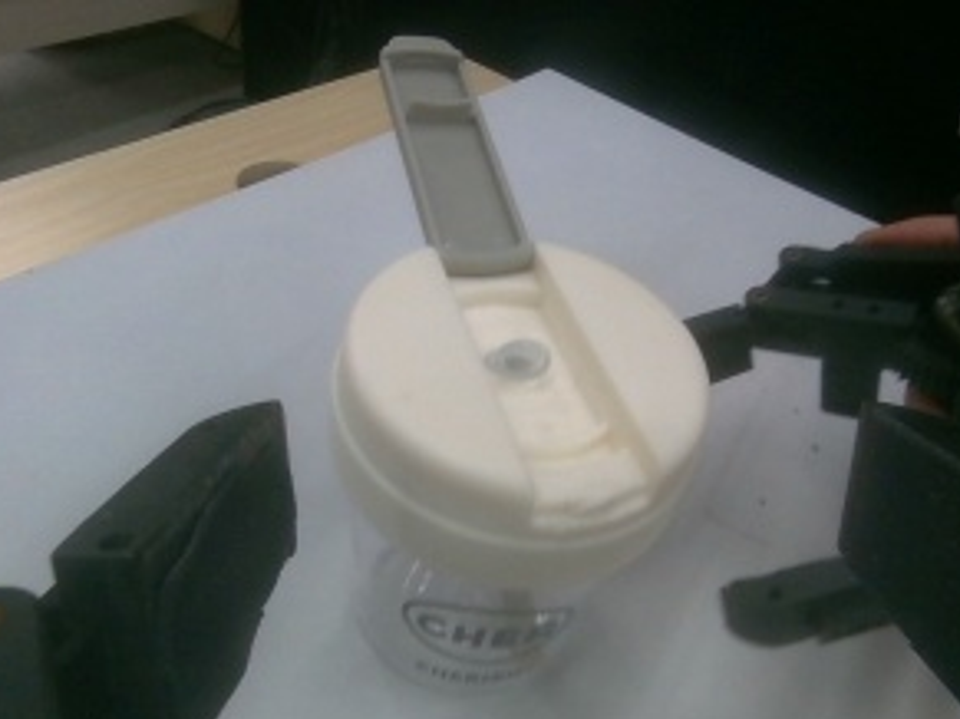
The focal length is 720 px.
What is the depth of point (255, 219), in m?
0.354
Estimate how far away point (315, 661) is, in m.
0.211
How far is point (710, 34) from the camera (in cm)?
56.7
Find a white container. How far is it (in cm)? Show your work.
Pixel: (522, 380)
Opposite edges: (343, 475), (695, 456)
Size in pixels = sqrt((695 - 343)**2 + (475 - 456)**2) = 353 px
Actual size ~ 6.9 cm
Distance = focal length * actual size / size in pixels = 720 * 6.9 / 353 = 14.1 cm
